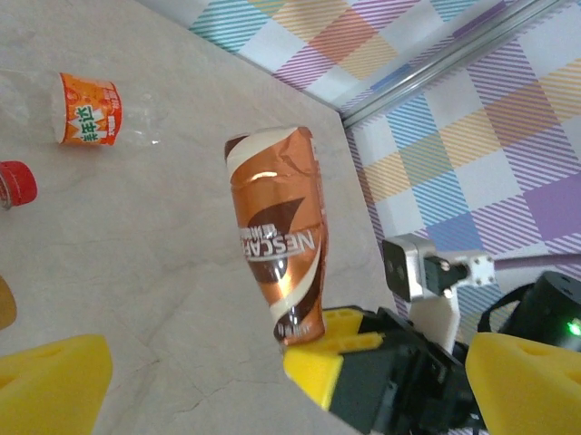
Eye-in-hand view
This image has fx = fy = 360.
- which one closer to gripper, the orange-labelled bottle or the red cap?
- The red cap.
